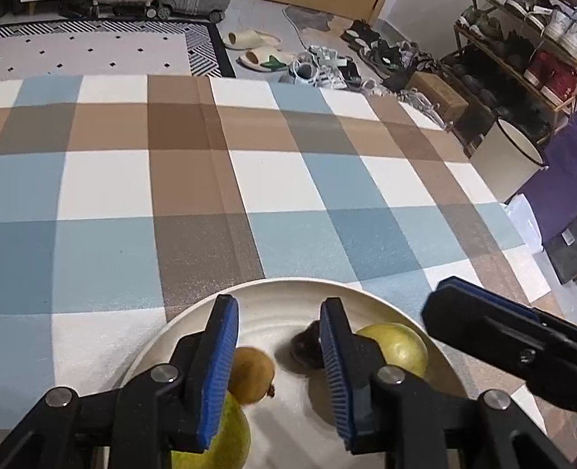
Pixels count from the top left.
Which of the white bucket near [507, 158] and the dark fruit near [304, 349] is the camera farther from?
white bucket
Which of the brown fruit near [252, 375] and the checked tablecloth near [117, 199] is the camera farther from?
checked tablecloth
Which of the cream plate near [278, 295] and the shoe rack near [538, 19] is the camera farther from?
shoe rack
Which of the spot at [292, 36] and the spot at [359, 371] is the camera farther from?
spot at [292, 36]
